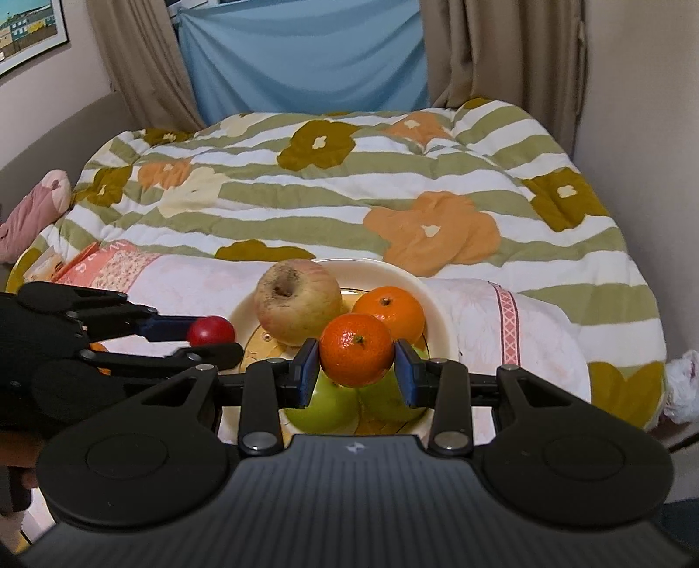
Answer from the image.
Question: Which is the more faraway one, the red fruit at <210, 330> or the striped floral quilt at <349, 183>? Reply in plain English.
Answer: The striped floral quilt, I'd say.

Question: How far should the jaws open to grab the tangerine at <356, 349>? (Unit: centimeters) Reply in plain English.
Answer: The tangerine at <356, 349>: about 3.1 centimeters.

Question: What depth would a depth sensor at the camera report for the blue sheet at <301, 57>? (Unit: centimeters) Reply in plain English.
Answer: About 122.3 centimeters.

